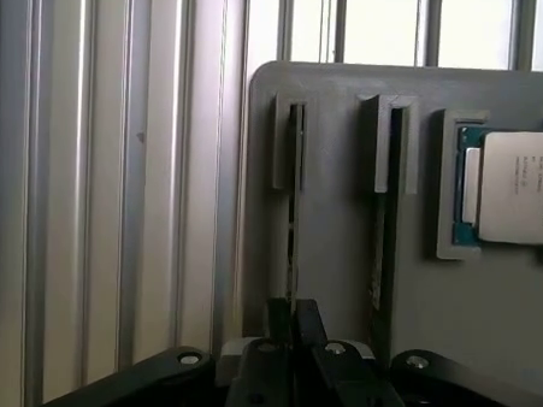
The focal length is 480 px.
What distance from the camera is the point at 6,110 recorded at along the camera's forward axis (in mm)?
190

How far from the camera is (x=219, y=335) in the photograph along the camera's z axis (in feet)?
0.666

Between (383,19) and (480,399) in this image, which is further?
(383,19)

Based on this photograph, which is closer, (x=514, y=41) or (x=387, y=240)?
(x=387, y=240)

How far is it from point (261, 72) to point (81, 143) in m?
0.081

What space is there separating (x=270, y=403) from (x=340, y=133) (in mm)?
127

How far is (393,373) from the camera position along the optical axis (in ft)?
0.345

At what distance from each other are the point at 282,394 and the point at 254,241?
4.32 inches

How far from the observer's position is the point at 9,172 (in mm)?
192

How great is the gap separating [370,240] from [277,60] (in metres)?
0.082

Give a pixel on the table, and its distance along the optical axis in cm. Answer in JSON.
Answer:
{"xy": [106, 188], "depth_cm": 19.5}

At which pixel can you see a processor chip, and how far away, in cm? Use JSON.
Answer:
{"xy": [527, 188], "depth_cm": 18.1}

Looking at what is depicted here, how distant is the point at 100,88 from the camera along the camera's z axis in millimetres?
192

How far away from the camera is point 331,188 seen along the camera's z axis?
0.636ft

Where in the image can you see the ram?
(290,236)

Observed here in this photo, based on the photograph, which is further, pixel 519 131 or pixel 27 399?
pixel 27 399

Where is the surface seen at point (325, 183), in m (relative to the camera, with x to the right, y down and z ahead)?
(0.022, -0.008, 0.194)

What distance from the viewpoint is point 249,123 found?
0.636 feet

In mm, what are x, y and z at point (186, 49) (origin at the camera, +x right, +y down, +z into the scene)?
(-36, -64, 194)

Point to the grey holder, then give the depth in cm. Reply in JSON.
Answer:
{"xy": [493, 344], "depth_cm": 20.1}

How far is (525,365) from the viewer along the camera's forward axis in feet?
0.664
